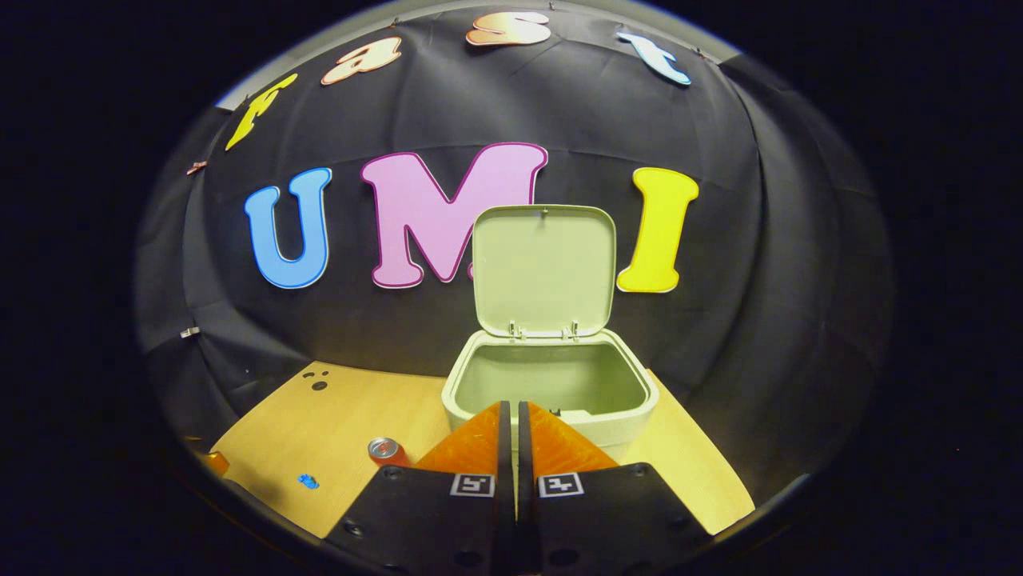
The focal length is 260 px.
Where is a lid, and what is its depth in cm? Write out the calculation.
Position in the image: (541, 242)
Edges: (473, 271), (614, 271)
Apparent span = 614 - 473 = 141 px
True span: about 17.9 cm
Depth = focal length * true span / apparent span = 260 * 17.9 / 141 = 33.0 cm
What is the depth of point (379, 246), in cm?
44.5
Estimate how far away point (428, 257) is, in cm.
45.8
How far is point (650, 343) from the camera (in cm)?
56.5
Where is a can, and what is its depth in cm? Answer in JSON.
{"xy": [388, 454], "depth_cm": 27.1}
